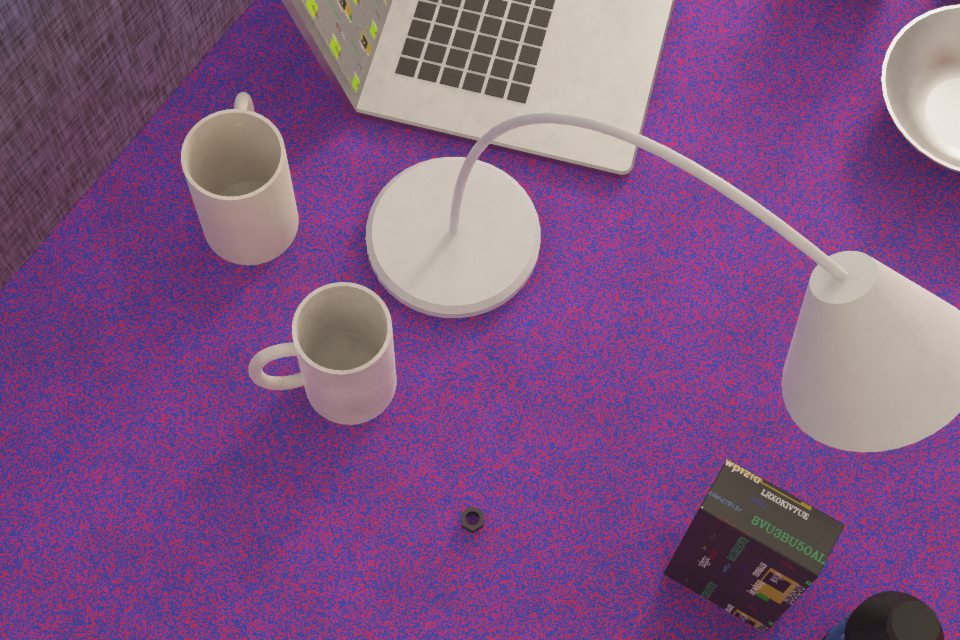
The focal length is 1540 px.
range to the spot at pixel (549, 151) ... 124.3 cm
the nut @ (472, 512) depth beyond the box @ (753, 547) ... 16.4 cm
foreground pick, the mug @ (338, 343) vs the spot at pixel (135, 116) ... the mug @ (338, 343)
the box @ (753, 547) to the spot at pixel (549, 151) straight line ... 40.9 cm
